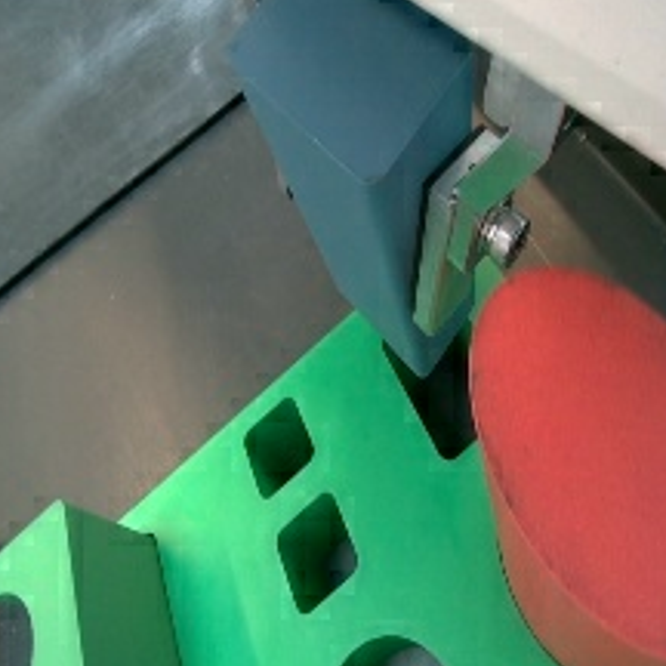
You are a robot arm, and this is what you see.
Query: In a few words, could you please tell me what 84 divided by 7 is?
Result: It is 12
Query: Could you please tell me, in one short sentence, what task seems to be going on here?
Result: A block seems to be being fitted into a hole in a board, as in a shape-sorting task.
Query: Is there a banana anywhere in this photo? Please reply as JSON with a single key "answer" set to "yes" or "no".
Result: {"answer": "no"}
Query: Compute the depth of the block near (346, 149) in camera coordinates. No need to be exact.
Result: 10 cm
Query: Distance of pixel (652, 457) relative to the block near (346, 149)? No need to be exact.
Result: 7 cm
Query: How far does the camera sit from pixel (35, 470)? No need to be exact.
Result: 32 cm
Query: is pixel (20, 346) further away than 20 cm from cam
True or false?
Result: True
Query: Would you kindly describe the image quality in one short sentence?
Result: The image is somewhat soft and low in resolution, but the main shapes and colours are clear.
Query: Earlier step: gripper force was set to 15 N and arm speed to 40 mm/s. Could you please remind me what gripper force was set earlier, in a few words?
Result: 15 N
